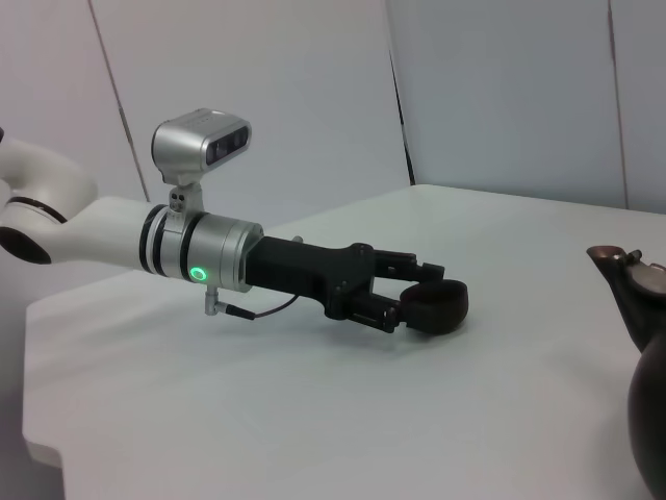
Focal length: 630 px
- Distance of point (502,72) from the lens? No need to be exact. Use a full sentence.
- Relative to the camera, point (502,72) sits at a depth of 78 cm.
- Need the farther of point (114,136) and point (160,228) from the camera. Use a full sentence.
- Measured from the camera, the farther of point (114,136) and point (160,228) is point (114,136).
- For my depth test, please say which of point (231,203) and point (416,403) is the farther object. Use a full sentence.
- Of the pair point (231,203) and point (416,403), the one farther out is point (231,203).
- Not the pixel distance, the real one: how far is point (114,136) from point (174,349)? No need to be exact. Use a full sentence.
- The 3D distance between point (114,136) and point (174,349) comes to 36 cm.
